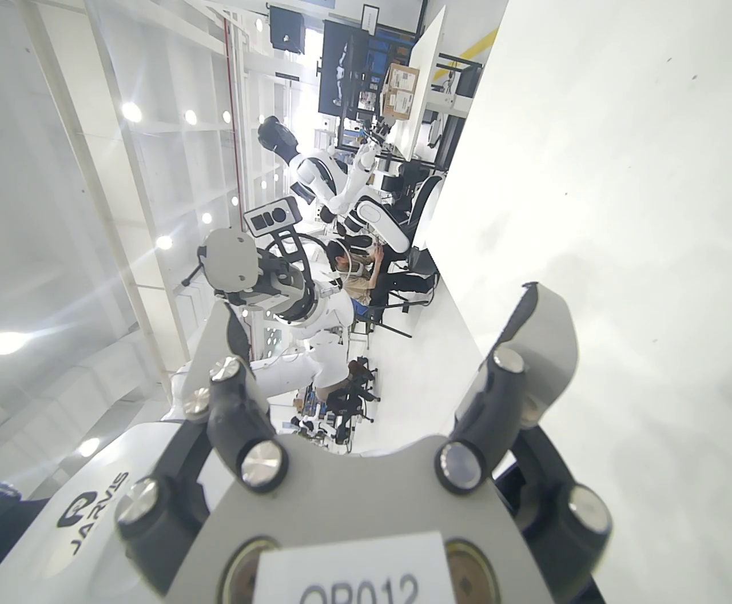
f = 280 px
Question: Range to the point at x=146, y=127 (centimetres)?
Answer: Along the camera's viewing axis, the point at x=146, y=127 is 362.8cm out.

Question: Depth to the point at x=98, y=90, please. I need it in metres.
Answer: Measured from the camera, the point at x=98, y=90 is 2.781m away.

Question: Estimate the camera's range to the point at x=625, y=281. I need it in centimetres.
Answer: The range from the camera to the point at x=625, y=281 is 17.4cm.

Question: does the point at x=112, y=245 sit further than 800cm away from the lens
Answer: nope

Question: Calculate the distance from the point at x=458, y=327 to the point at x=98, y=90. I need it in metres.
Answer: Between the point at x=458, y=327 and the point at x=98, y=90, the distance is 4.501m.

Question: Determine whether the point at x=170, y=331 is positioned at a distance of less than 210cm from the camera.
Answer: nope

